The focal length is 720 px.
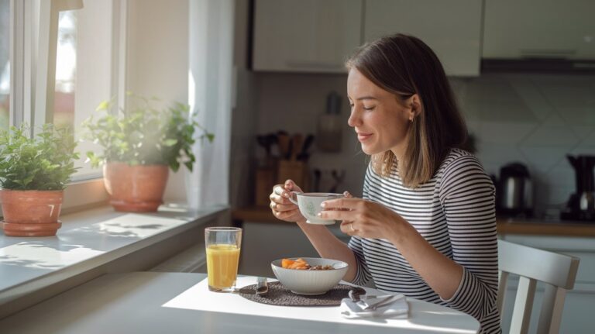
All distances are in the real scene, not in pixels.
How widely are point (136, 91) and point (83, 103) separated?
363mm

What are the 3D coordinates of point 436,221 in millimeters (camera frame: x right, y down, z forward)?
(308, 120, 1593)

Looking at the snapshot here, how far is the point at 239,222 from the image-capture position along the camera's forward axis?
311 cm

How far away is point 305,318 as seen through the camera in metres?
1.23

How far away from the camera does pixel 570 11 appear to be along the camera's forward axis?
313cm

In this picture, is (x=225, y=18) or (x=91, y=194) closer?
(x=91, y=194)

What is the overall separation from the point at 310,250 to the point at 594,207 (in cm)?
124

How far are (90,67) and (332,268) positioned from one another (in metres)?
1.37

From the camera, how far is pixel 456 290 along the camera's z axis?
4.61 feet

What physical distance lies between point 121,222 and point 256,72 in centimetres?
166

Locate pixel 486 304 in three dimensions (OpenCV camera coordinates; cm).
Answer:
(38, 28, 145)

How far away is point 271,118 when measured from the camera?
3625 millimetres

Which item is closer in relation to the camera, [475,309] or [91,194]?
[475,309]

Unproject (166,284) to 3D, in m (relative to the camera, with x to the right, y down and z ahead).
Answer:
(-0.27, 0.25, 1.50)

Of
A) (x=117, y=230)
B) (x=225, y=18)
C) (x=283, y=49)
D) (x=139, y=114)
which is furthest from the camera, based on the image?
(x=283, y=49)

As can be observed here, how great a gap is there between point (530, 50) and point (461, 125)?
171cm

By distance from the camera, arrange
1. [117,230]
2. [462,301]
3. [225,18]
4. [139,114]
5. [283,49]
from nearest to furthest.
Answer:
[462,301] < [117,230] < [139,114] < [225,18] < [283,49]

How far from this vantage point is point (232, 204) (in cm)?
311

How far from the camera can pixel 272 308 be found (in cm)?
129

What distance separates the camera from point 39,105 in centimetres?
202

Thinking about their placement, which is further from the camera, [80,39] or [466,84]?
[466,84]

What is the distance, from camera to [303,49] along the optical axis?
128 inches

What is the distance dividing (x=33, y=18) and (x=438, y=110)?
113cm
